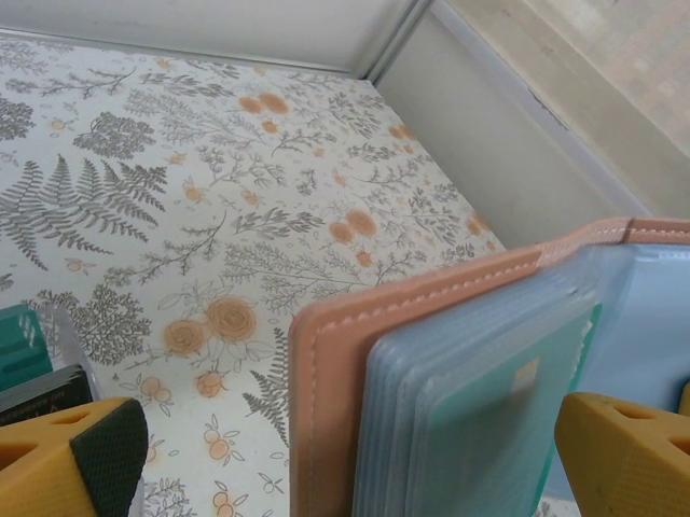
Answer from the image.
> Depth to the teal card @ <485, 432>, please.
3 inches
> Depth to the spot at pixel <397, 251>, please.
20 inches
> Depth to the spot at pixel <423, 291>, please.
3 inches
